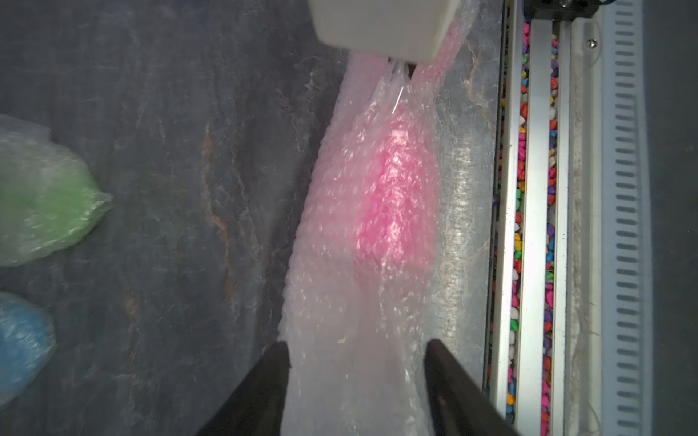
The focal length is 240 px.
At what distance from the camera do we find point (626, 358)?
214mm

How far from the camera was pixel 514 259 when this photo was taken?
0.236 m

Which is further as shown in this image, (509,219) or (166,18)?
(166,18)

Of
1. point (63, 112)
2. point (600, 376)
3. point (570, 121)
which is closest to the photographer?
point (600, 376)

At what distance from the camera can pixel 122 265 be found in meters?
0.244

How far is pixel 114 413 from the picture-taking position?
22.6 centimetres

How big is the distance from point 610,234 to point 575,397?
14.2 centimetres

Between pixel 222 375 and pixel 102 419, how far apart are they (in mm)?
118

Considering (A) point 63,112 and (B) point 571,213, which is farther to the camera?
(A) point 63,112

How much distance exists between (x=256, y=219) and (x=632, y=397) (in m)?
0.368

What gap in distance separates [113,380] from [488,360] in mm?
350

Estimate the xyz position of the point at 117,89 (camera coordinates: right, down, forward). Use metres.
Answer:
(-0.259, -0.130, 0.270)

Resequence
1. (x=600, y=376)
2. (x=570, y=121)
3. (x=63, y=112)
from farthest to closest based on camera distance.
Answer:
(x=63, y=112)
(x=570, y=121)
(x=600, y=376)

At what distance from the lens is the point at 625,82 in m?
0.247

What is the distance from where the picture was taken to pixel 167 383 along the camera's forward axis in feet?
0.747

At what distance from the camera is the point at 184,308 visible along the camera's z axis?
0.236m

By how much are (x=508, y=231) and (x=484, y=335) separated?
93mm

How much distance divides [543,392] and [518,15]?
354mm

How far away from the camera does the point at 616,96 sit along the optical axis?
245 millimetres

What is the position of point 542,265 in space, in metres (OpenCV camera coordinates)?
(0.179, 0.045, 0.230)

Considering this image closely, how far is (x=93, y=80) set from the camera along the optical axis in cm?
27.3

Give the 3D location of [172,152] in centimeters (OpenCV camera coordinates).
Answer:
(-18.8, -6.2, 25.7)
